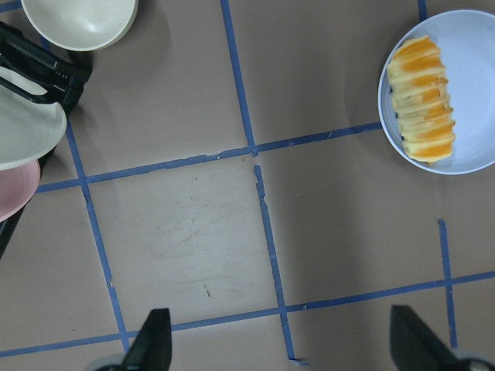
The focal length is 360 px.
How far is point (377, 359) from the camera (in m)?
0.538
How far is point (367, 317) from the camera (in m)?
0.527
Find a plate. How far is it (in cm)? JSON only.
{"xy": [462, 34], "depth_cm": 45.0}
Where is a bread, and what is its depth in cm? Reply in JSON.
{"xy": [418, 81], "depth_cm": 41.9}
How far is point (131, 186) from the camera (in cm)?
50.0
